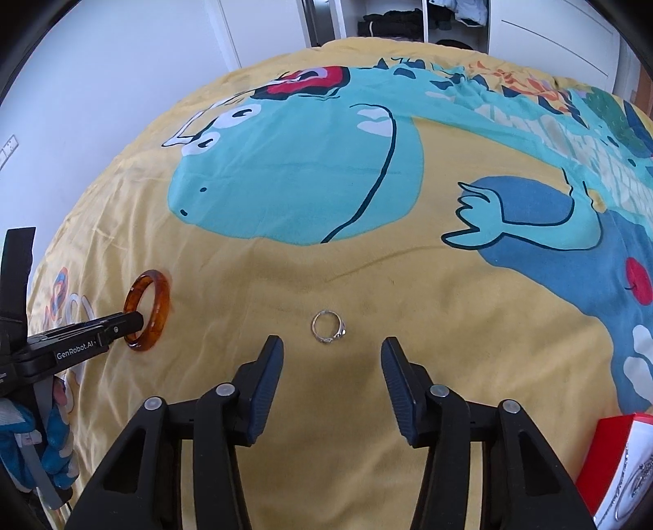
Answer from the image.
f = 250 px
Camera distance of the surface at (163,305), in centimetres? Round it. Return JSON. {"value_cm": 17}
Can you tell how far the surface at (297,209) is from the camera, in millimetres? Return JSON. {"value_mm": 194}
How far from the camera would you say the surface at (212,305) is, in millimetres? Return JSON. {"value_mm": 166}
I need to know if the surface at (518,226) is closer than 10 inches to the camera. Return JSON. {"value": true}
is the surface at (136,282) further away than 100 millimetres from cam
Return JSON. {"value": true}
